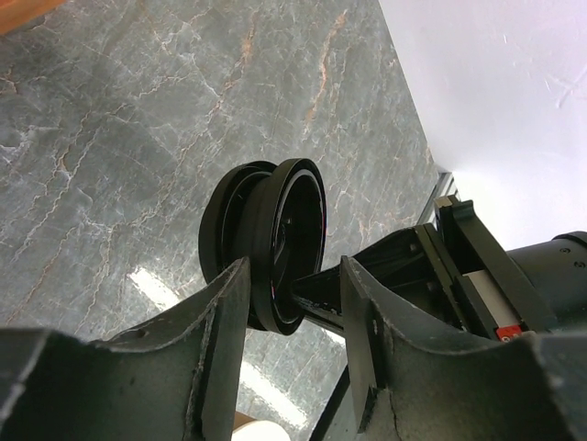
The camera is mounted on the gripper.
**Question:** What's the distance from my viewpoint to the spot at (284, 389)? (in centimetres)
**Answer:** around 38 cm

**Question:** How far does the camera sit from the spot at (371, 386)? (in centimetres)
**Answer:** around 9 cm

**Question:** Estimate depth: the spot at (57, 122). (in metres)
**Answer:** around 0.23 m

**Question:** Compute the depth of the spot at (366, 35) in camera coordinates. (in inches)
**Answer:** around 19 in

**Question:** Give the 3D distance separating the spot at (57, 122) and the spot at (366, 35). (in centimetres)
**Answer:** around 40 cm

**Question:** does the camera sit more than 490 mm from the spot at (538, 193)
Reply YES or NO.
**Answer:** YES

